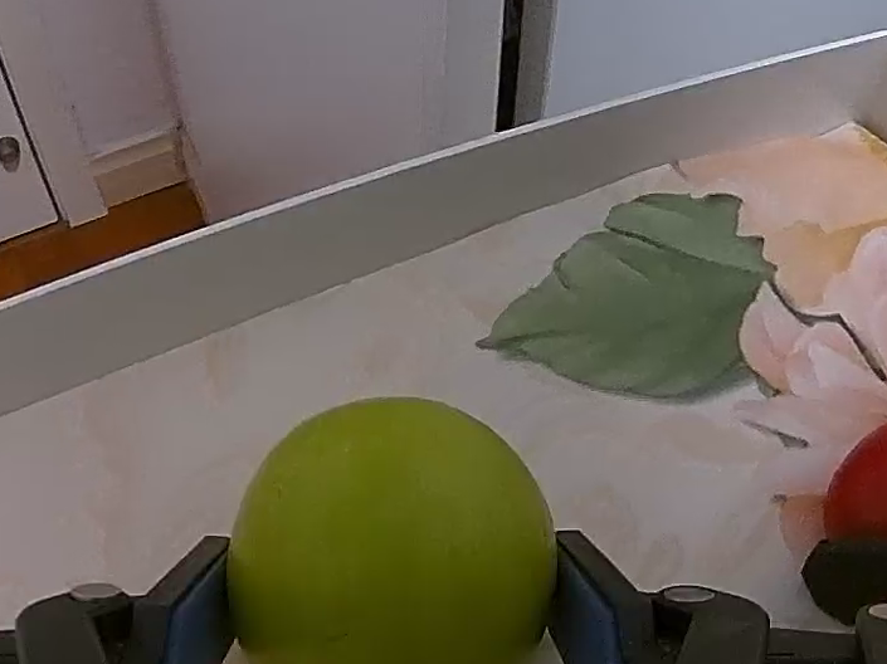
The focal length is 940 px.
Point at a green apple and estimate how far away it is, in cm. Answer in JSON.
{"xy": [391, 561], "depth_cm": 11.8}
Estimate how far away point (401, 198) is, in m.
0.188
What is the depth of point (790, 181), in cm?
21.4
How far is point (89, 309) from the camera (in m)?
0.175
